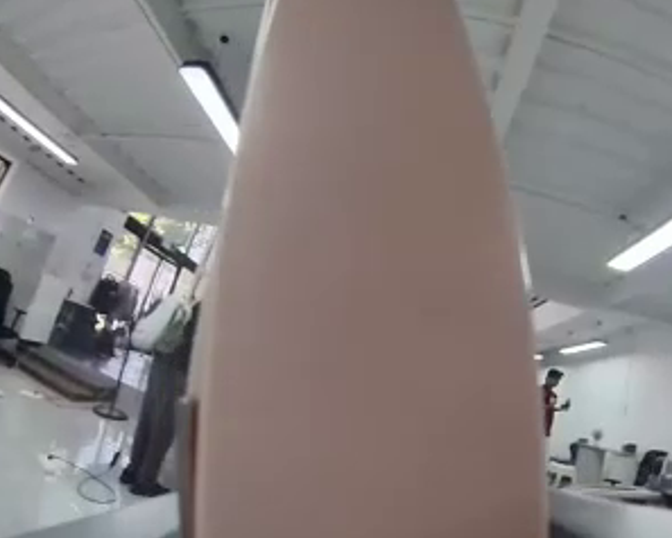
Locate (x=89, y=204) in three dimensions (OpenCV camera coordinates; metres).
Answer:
(-3.713, -1.032, 4.561)

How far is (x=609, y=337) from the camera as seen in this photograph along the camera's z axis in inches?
168.07

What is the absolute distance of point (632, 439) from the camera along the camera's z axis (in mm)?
3172

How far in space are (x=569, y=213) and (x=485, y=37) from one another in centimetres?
169.1

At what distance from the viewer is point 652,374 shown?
3.248m

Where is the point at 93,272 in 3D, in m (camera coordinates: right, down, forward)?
(-3.725, -0.010, 4.683)

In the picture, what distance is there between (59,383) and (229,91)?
3761 mm

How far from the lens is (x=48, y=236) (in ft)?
13.275

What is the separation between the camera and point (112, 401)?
3413 millimetres

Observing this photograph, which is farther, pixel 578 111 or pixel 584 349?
pixel 584 349

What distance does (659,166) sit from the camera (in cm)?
163.7

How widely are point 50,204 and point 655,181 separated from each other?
21.507 feet

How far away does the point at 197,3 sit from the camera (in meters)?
1.674

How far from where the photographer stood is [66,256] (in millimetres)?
4310

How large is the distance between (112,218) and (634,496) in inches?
242.69

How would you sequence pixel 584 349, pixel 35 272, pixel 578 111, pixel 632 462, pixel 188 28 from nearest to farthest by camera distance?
1. pixel 578 111
2. pixel 188 28
3. pixel 632 462
4. pixel 35 272
5. pixel 584 349

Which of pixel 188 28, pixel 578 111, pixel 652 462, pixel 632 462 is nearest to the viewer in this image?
pixel 578 111

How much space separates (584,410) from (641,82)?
16.359ft

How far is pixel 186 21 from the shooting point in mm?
1805

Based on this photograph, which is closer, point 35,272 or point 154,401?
point 154,401

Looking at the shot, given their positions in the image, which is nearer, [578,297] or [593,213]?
[593,213]

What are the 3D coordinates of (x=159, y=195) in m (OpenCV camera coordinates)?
(-2.399, -1.030, 4.383)

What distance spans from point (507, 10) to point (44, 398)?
4867 millimetres
